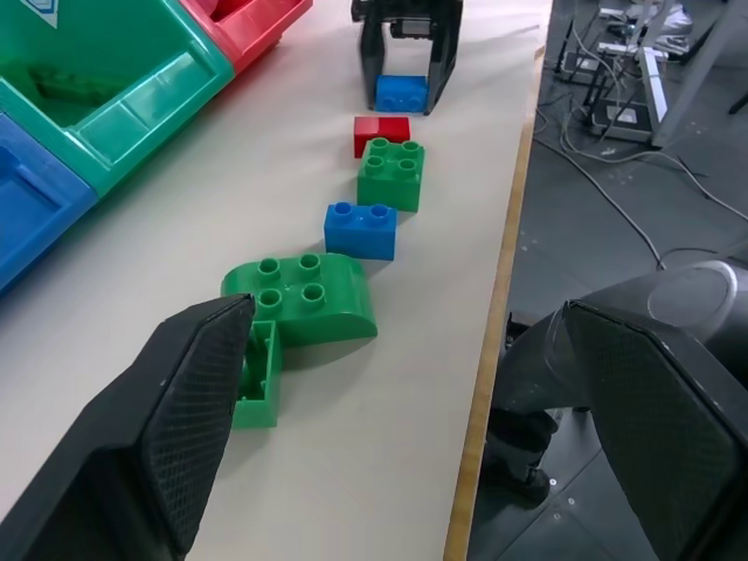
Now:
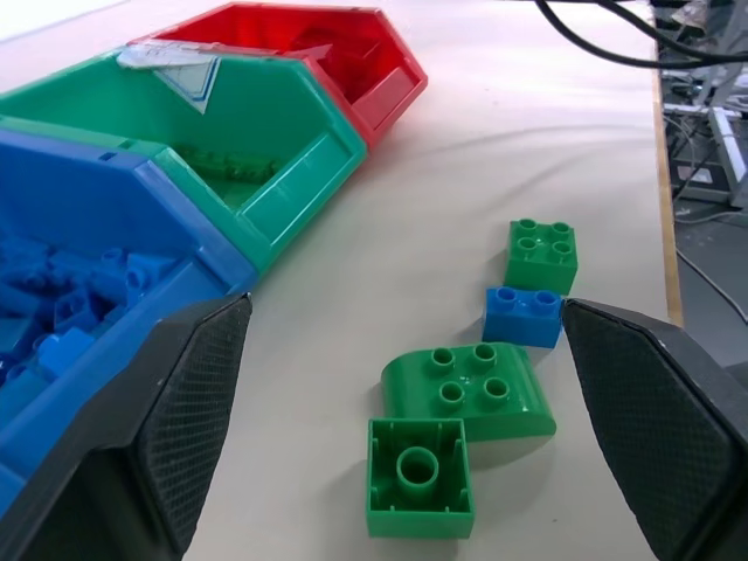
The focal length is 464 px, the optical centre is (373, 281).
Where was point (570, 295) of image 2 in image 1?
[420, 212]
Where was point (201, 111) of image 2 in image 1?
[53, 25]
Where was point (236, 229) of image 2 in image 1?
[67, 147]
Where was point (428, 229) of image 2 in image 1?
[294, 153]
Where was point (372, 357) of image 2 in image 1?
[219, 273]
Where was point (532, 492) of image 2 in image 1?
[347, 386]
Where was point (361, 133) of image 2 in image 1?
[225, 53]
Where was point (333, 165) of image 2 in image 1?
[191, 85]
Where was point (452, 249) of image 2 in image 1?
[315, 171]
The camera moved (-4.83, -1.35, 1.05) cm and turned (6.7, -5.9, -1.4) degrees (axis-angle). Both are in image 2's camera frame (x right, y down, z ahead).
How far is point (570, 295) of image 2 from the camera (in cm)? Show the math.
In image 1: (420, 212)
Lens distortion: small
Corrected for the turn = (420, 212) rotated by (-6.7, 5.9, 1.4) degrees = (469, 268)
Parallax in x = 469 - 570 = -101 px
Pixels from centre = 469 - 373 = 96 px
Depth = (focal length * move right - pixels from centre * move ahead) / parallax = (464 * (-4.83) - 96 * 1.05) / (-101) = (-2241.12 - 100.8) / (-101) = -2341.92 / (-101) = 23.2 cm
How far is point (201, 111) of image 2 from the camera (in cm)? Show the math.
In image 1: (53, 25)
Lens distortion: small
Corrected for the turn = (53, 25) rotated by (-6.7, 5.9, 1.4) degrees = (138, 98)
Parallax in x = 138 - 201 = -63 px
Pixels from centre = 138 - 373 = -235 px
Depth = (focal length * move right - pixels from centre * move ahead) / parallax = (464 * (-4.83) - (-235) * 1.05) / (-63) = (-2241.12 - (-246.75)) / (-63) = -1994.37 / (-63) = 31.7 cm
